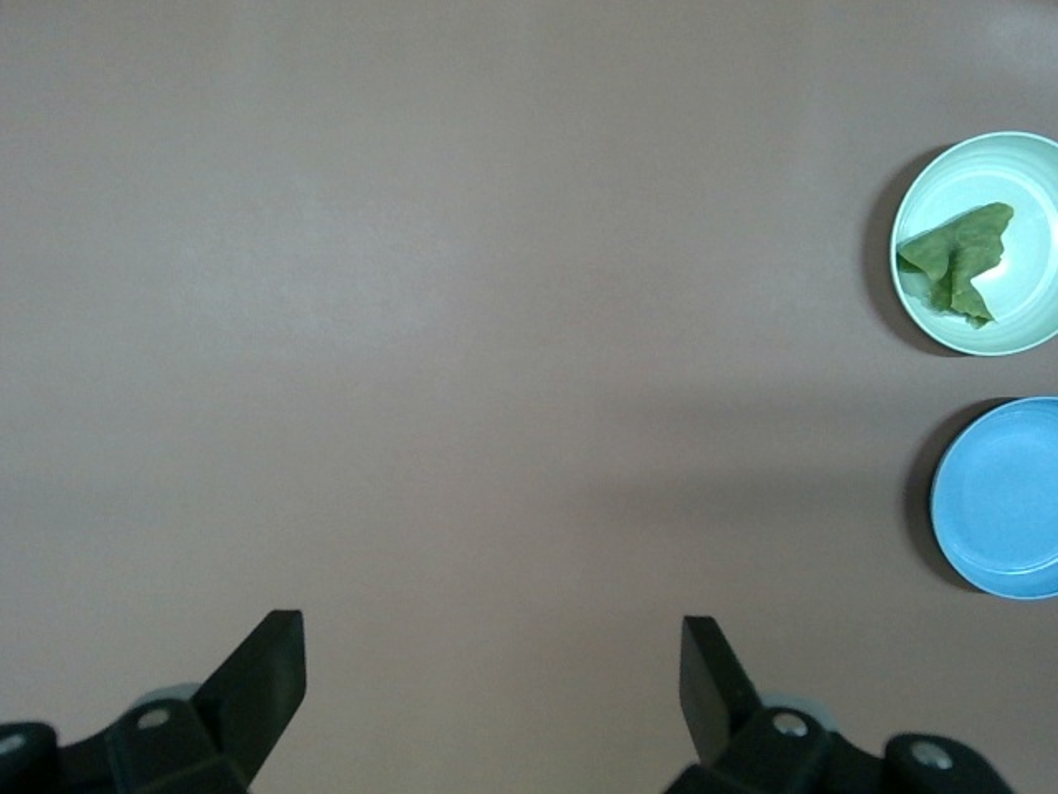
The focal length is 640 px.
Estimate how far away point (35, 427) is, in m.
0.601
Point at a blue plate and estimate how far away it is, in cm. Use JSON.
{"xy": [1000, 495], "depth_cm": 62.0}
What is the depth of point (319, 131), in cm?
57.8
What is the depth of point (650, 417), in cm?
61.2
